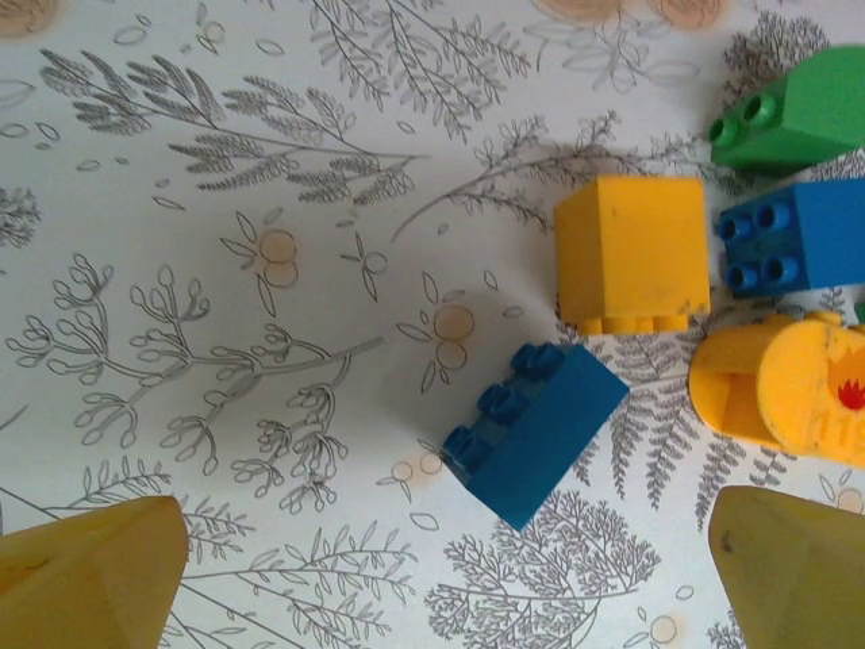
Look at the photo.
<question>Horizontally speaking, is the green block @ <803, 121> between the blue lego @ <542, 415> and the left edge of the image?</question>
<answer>No</answer>
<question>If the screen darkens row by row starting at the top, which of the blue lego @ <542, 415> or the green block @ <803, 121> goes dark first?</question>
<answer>The green block</answer>
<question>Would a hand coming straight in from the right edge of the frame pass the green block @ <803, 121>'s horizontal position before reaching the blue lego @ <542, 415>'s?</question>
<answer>Yes</answer>
